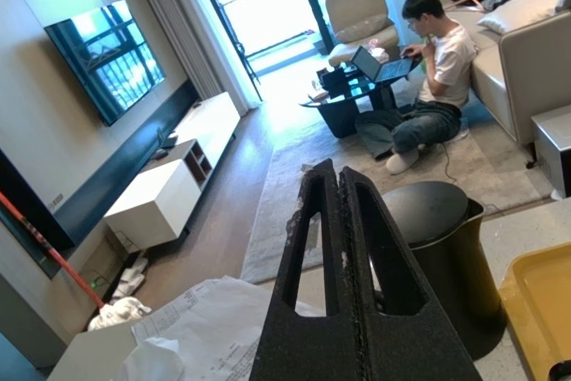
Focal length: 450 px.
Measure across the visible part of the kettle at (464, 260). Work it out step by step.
True span ~ 20.5 cm
Opposite edges: (421, 181), (503, 330)
Span in the image = sqrt((503 - 421)**2 + (330 - 181)**2) = 170 px
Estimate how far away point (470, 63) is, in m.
2.594
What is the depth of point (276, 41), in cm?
493.5
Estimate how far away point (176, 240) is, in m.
3.206
